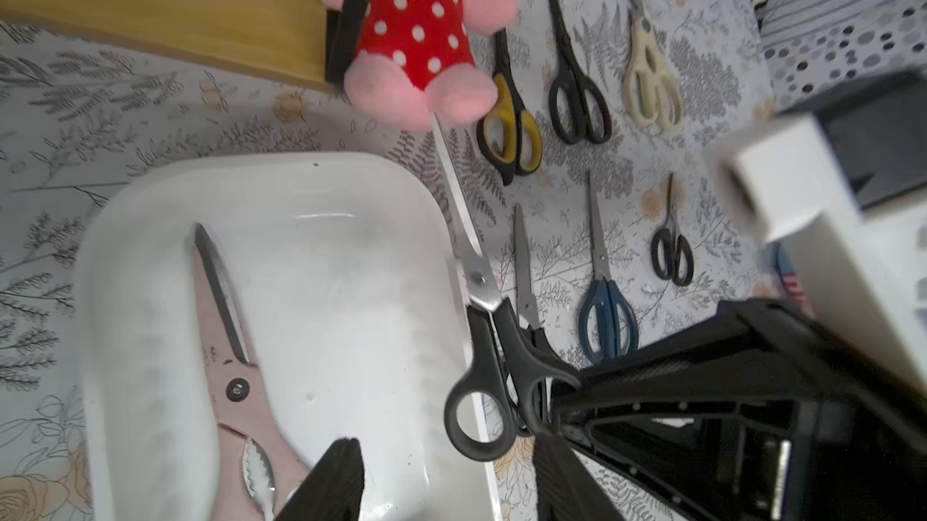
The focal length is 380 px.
If grasping right here misses the blue scissors located at (x=605, y=300), should the retry be further to the left or right in the camera view?
right
Zoomed in at the top of this image and scrolling down, which of the top black scissors located at (x=571, y=81) or the blue scissors located at (x=605, y=300) comes into view first?
the top black scissors
